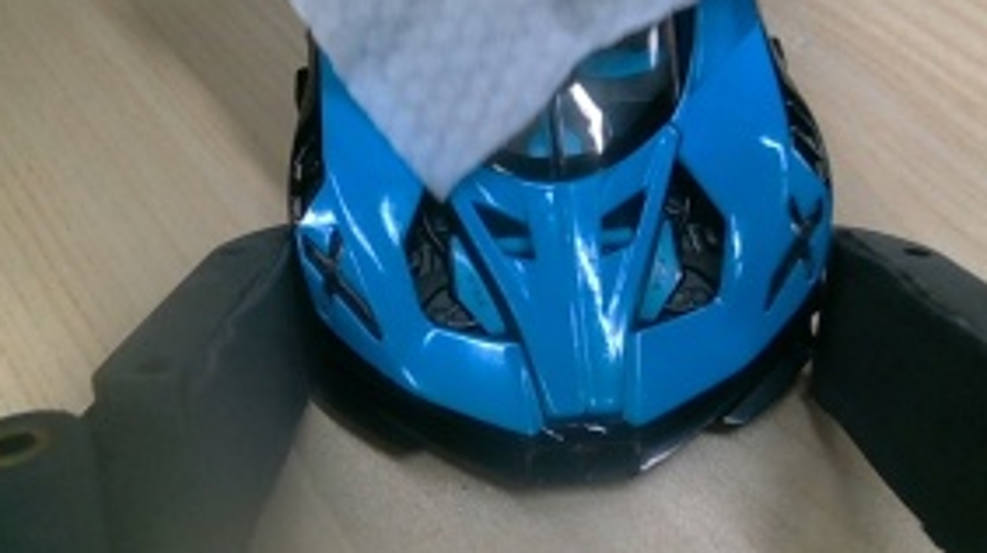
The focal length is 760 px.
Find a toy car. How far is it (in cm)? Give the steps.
Location: (565, 309)
Endpoints: (309, 285), (831, 200)
Size in the image = sqrt((831 - 309)**2 + (285 - 200)**2) = 529 px
Real size ~ 5.8 cm
Distance from the camera = focal length * real size / size in the image = 760 * 5.8 / 529 = 8.3 cm
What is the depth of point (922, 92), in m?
0.129
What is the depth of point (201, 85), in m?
0.132
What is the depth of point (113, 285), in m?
0.113
